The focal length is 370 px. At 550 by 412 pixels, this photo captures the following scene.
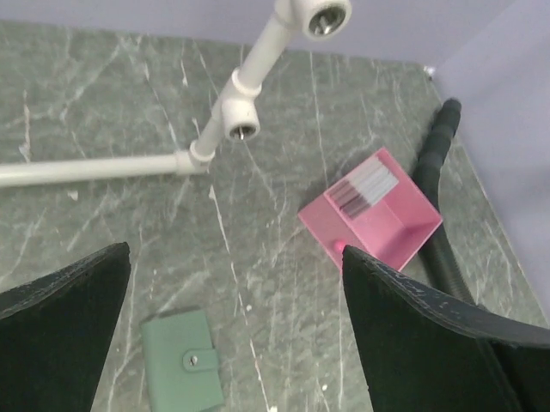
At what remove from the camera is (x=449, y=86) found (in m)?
0.919

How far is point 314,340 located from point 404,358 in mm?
434

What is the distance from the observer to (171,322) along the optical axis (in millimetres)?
412

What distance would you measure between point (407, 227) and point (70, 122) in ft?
1.780

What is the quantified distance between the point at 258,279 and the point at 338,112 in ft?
1.214

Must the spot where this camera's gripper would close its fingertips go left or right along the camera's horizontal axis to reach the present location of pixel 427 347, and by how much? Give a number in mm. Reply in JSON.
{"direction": "right", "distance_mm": 49}

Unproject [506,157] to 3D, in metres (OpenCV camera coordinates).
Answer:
(0.494, -0.104, 0.823)

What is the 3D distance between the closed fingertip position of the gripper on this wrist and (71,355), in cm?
6.8

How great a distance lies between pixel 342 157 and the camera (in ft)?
2.165

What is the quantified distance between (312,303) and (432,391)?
45.4cm

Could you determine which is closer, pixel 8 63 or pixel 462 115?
pixel 8 63

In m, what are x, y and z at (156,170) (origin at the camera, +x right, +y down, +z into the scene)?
(-0.155, -0.047, 0.476)

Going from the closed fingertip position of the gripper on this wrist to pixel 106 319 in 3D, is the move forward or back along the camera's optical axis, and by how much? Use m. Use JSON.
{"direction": "back", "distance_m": 0.025}

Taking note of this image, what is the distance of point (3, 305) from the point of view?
80 mm

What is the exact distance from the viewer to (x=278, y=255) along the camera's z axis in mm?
526

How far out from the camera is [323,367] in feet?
1.612

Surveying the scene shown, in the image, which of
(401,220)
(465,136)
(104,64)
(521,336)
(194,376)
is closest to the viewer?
(521,336)

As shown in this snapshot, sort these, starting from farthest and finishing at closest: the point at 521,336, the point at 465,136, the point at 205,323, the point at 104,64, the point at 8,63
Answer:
the point at 465,136, the point at 104,64, the point at 8,63, the point at 205,323, the point at 521,336

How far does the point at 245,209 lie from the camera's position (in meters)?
0.533

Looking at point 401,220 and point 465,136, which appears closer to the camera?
point 401,220

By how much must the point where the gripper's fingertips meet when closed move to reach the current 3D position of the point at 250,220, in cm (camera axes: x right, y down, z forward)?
(-1.9, 0.2, 38.1)

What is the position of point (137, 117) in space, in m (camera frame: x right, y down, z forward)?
(-0.195, -0.126, 0.512)

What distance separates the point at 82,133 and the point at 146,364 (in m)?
0.300

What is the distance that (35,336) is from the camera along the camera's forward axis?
0.081 m

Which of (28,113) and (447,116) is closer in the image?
(28,113)

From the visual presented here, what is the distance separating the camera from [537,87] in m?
0.764

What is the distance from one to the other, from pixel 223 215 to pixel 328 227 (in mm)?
151
